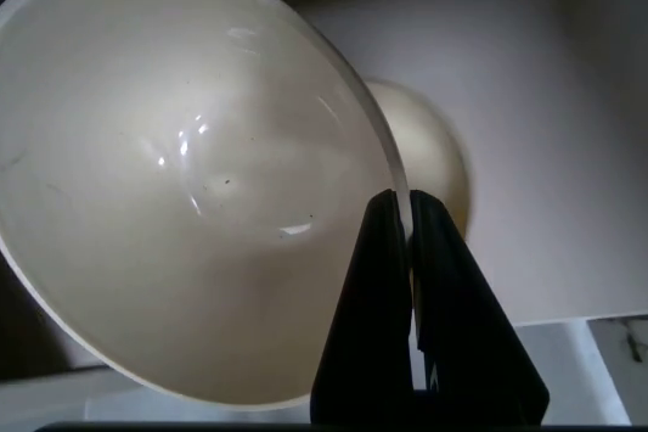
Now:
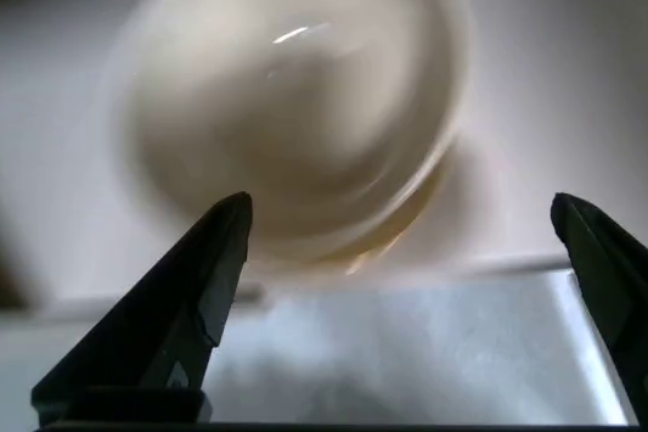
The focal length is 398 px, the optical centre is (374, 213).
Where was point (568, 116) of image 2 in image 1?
[578, 180]
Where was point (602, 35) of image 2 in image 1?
[607, 104]
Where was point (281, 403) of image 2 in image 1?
out of view
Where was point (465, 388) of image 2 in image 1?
out of view
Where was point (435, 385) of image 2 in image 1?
out of view
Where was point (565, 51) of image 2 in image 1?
[573, 119]
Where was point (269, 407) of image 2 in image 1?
out of view
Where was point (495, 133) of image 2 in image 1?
[508, 196]
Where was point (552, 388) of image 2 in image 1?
out of view
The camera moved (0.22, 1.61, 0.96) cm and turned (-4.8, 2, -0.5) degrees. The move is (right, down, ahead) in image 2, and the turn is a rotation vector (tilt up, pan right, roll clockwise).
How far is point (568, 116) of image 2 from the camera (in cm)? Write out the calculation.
Same point in image 1: (578, 180)
Lens distortion: small
Without the rotation = (578, 180) rotated by (4.8, -2, 0.5) degrees = (563, 149)
Parallax in y = 149 - 116 = 33 px
Pixels from centre = 149 - 213 = -64 px
Depth = (focal length * move down - pixels from centre * move ahead) / parallax = (398 * 1.61 - (-64) * 0.96) / 33 = (640.78 - (-61.44)) / 33 = 702.22 / 33 = 21.3 cm
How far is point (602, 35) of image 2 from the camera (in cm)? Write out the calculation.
Same point in image 1: (607, 104)
Lens distortion: small
Without the rotation = (607, 104) rotated by (4.8, -2, 0.5) degrees = (596, 72)
Parallax in y = 72 - 35 = 37 px
Pixels from centre = 72 - 213 = -141 px
Depth = (focal length * move down - pixels from centre * move ahead) / parallax = (398 * 1.61 - (-141) * 0.96) / 37 = (640.78 - (-135.36)) / 37 = 776.14 / 37 = 21.0 cm
